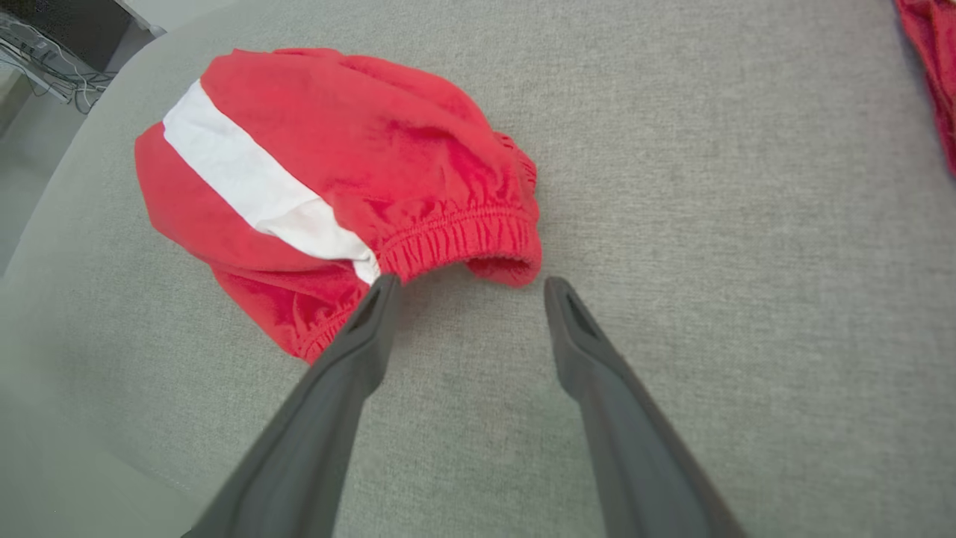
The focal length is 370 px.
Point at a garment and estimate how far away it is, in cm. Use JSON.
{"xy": [330, 172], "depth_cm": 16.5}
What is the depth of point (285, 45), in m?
0.307
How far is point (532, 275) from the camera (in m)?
0.155
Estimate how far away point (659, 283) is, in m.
0.147
